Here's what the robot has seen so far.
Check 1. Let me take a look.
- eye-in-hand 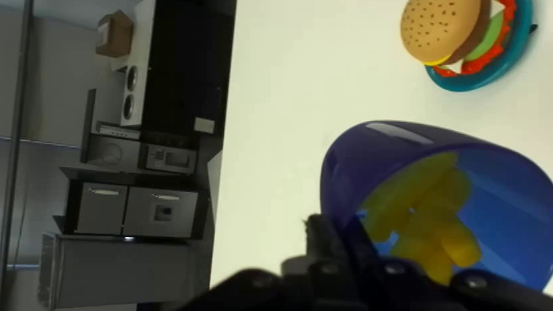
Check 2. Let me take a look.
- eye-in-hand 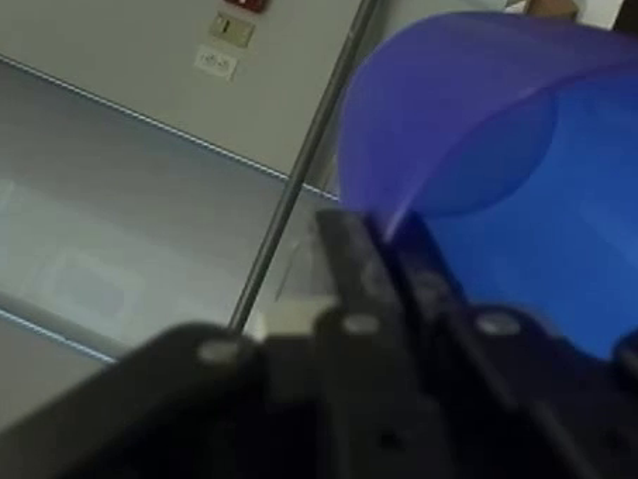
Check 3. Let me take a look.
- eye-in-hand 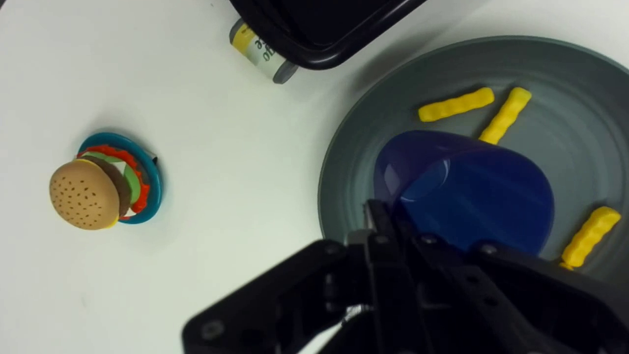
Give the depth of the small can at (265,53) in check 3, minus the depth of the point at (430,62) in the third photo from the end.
-12.7 cm

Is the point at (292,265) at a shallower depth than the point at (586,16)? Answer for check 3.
yes

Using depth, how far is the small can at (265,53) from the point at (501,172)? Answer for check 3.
approximately 18.6 cm

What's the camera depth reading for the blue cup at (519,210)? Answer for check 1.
approximately 17.5 cm

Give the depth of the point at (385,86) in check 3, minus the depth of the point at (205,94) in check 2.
-253.3 cm

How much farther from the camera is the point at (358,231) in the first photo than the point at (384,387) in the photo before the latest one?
4.0 cm

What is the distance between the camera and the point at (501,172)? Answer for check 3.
approximately 18.3 cm

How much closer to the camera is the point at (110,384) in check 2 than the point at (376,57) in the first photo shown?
40.4 cm

